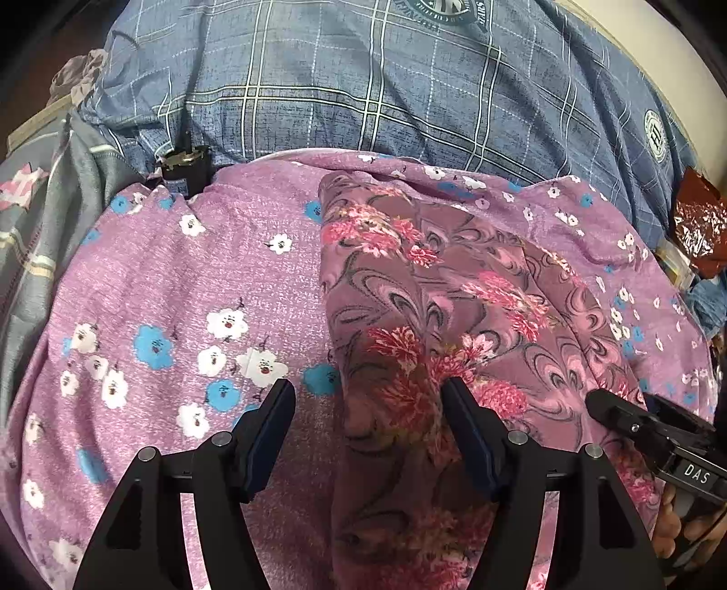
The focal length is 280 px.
If I'm looking through this camera, how far away is the spot at <172, 423>? (Unit: cm) Digits only. -> 9.9
Compared with the spot at <204, 413>, is the spot at <226, 188> farther from the camera? Write 1 for yes and 0 for no. -> 1
Work out how far the spot at <138, 385> is from the camera's viewpoint. (Unit: cm) Digits only. -> 10.2
